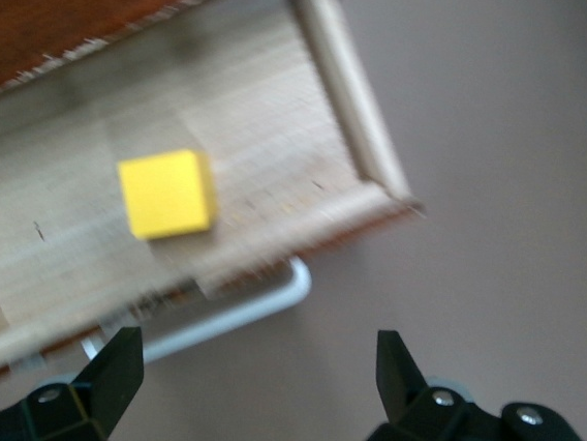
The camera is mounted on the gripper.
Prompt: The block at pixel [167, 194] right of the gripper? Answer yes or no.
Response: no

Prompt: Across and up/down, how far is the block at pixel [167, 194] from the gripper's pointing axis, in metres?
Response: Move 0.065 metres left and 0.049 metres up.

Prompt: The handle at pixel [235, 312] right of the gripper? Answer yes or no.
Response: no

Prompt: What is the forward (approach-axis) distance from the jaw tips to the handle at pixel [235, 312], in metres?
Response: 0.111 metres or so.

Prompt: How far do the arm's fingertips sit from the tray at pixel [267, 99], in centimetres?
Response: Distance is 18.4 centimetres.

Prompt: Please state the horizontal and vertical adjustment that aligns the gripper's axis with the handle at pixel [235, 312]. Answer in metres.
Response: Go 0.026 metres left and 0.035 metres down.

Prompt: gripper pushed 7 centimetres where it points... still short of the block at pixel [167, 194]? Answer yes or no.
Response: yes

